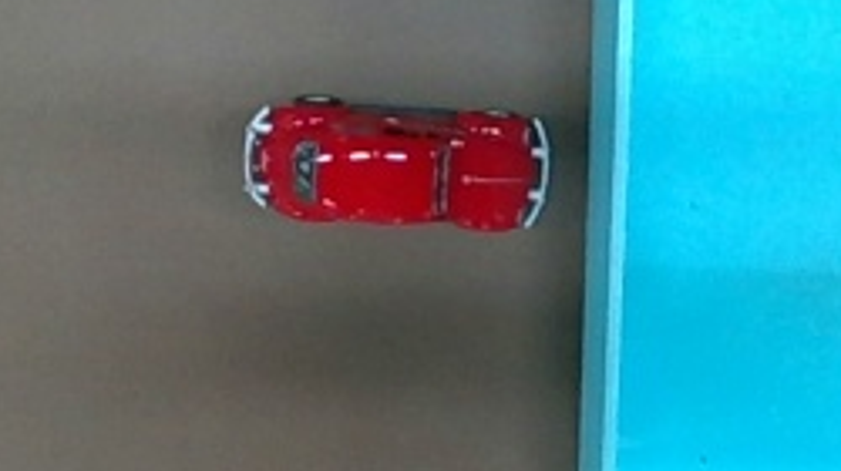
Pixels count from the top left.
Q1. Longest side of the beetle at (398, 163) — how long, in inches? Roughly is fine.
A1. I'd say 4 in.

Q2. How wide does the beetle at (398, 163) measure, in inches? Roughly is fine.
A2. It's about 2 in across.

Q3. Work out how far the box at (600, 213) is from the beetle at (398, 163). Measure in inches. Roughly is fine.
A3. About 3 in apart.

